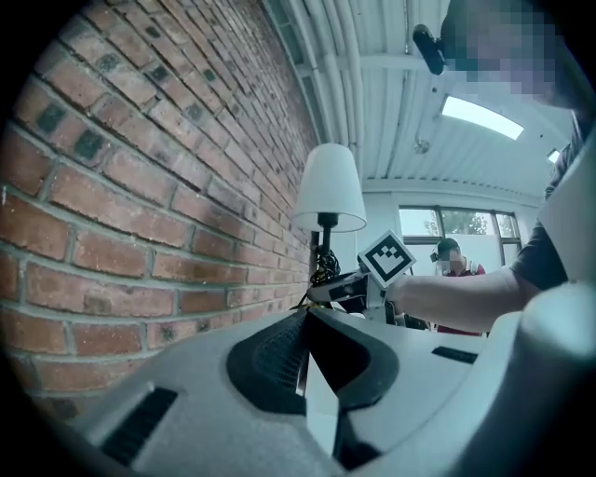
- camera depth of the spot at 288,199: 63 centimetres
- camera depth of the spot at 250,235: 39 centimetres
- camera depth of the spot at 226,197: 30 centimetres
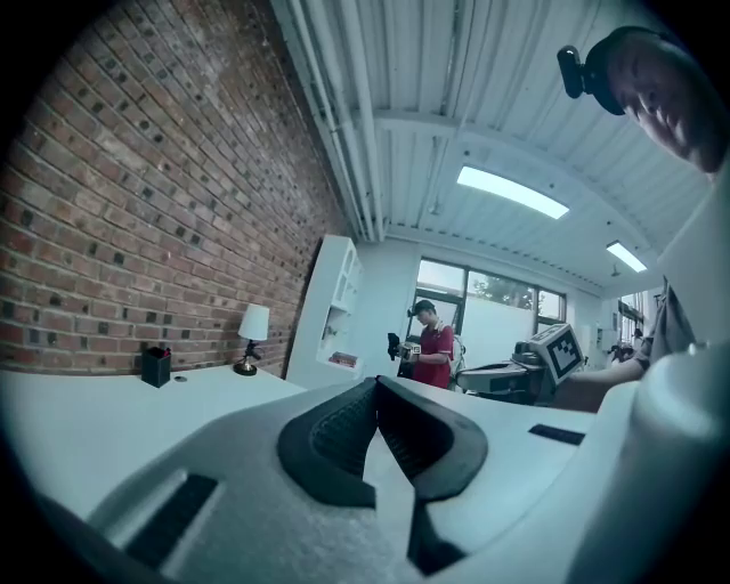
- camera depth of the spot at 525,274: 274 centimetres
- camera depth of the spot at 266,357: 118 centimetres
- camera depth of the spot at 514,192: 112 centimetres
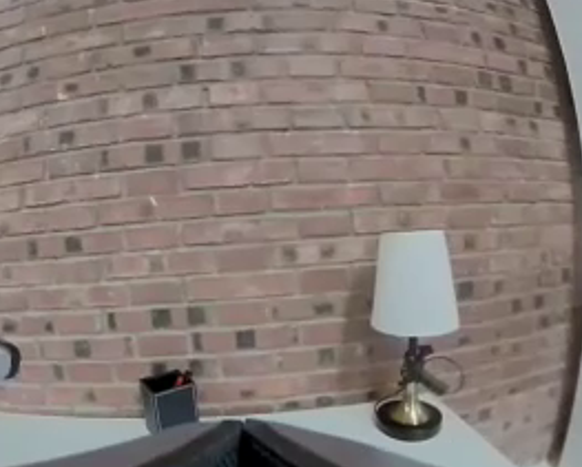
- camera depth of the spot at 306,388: 71 centimetres
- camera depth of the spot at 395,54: 76 centimetres
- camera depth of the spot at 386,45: 76 centimetres
